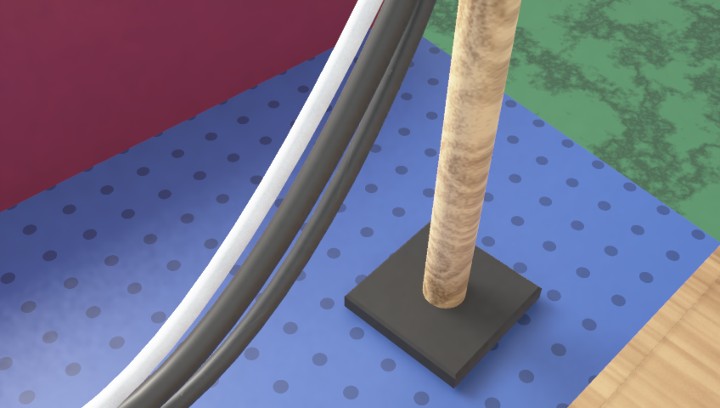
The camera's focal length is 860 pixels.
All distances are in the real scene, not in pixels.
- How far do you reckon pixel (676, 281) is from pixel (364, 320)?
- I'd say 22.7cm.
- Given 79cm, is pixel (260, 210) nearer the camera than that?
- yes
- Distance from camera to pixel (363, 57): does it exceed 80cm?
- no
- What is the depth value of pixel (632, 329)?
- It's roughly 58.7cm from the lens.
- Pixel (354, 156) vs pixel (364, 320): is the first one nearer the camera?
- yes
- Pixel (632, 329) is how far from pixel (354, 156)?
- My estimate is 29.4cm.
